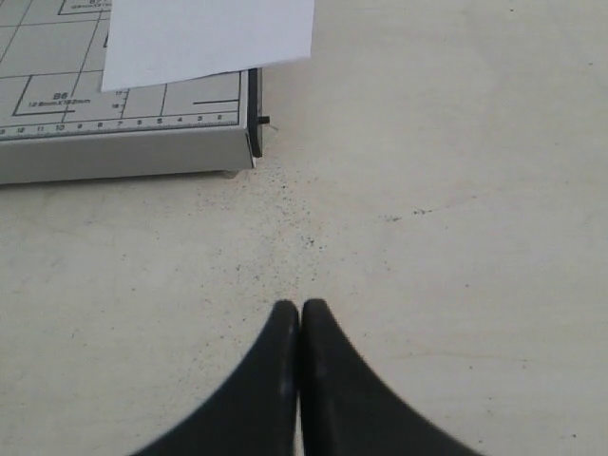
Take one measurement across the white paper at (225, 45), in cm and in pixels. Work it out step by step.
Physical size ≈ 11.8 cm
Opposite edges: (108, 45), (310, 45)
Size in the image = 310 - 108 = 202 px
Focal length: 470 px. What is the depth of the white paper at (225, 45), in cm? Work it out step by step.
Distance from the camera = focal length · physical size / size in the image = 470 · 11.8 / 202 = 27.5 cm
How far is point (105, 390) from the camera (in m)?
0.20
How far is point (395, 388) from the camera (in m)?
0.19
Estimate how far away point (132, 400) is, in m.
0.20
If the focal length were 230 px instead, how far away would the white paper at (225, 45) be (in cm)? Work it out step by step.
Distance from the camera = focal length · physical size / size in the image = 230 · 11.8 / 202 = 13.4 cm
